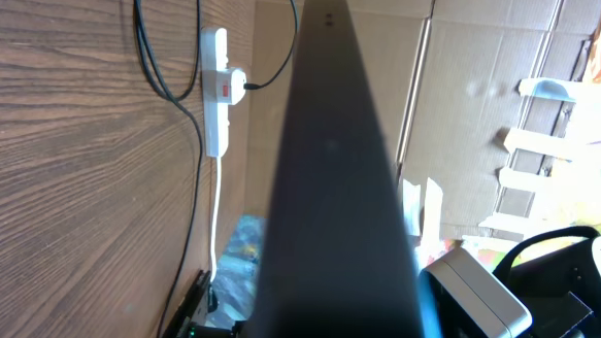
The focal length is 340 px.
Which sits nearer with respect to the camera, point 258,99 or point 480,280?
point 480,280

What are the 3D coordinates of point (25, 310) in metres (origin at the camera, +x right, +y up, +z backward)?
(-0.180, -0.093, -0.214)

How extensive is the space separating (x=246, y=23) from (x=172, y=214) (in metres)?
0.51

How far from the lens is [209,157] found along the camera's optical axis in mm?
586

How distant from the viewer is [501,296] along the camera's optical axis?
14.5 centimetres

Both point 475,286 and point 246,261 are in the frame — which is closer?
point 475,286

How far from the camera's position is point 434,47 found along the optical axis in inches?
34.20

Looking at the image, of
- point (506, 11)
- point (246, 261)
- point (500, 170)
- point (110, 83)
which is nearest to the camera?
point (110, 83)

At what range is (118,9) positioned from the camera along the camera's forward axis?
280 millimetres

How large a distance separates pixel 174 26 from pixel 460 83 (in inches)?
29.86

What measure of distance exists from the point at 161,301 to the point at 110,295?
138 millimetres

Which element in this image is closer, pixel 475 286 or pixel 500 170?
pixel 475 286

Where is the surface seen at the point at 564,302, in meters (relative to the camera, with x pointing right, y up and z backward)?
(0.147, -0.074, -0.184)

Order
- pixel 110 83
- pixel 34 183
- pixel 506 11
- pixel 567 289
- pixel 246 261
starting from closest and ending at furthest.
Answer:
pixel 567 289 < pixel 34 183 < pixel 110 83 < pixel 506 11 < pixel 246 261

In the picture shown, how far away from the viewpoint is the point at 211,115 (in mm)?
537

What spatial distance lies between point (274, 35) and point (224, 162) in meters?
0.39

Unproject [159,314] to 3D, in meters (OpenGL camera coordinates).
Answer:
(-0.188, -0.194, -0.438)

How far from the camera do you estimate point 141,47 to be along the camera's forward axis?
1.053 feet

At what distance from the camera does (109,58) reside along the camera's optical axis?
0.905ft

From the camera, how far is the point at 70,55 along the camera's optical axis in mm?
231

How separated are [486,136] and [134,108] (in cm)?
89.9

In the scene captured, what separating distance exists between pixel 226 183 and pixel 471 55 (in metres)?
0.70

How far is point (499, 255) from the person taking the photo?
102.0 cm
